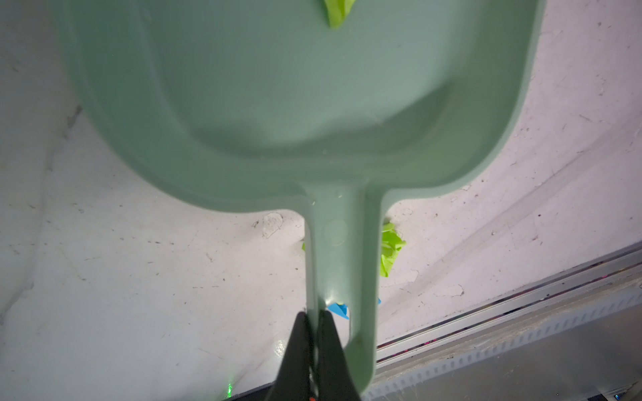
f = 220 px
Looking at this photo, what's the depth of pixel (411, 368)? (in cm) Roughly 27.3 cm.
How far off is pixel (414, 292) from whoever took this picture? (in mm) Depth: 196 mm.
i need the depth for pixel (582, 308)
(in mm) 262 mm or so.
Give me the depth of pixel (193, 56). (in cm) Roughly 8.5 cm from the viewpoint.
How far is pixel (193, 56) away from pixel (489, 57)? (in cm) That's roughly 11.7 cm.
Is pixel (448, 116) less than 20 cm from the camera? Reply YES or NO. YES
